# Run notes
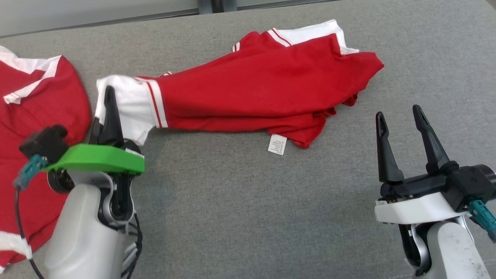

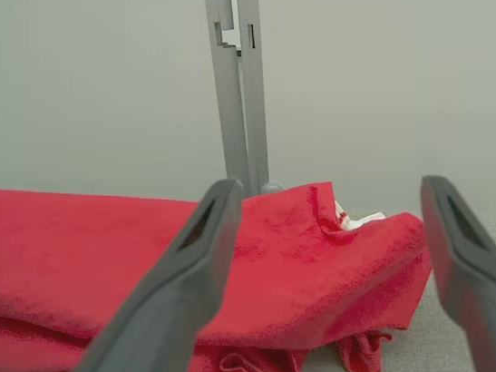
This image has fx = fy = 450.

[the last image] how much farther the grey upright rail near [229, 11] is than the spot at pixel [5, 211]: 37.5 centimeters
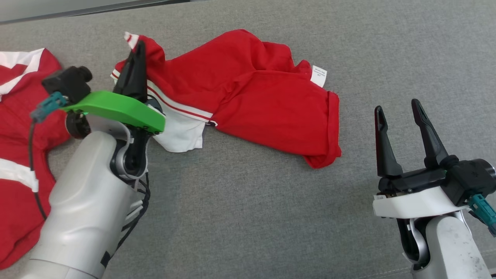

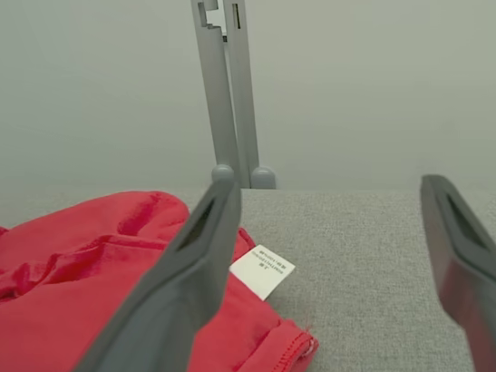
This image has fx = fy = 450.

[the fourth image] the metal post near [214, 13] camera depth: 66.1 centimeters
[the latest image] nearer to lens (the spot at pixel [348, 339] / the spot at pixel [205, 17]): the spot at pixel [348, 339]
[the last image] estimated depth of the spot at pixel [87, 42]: 72.3 centimeters
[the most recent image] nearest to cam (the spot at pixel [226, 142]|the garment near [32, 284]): the garment near [32, 284]
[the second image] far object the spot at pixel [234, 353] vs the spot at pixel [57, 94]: the spot at pixel [57, 94]
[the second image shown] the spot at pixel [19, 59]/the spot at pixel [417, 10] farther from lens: the spot at pixel [19, 59]
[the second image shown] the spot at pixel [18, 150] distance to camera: 86.0 centimeters
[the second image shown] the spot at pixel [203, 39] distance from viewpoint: 69.4 centimeters
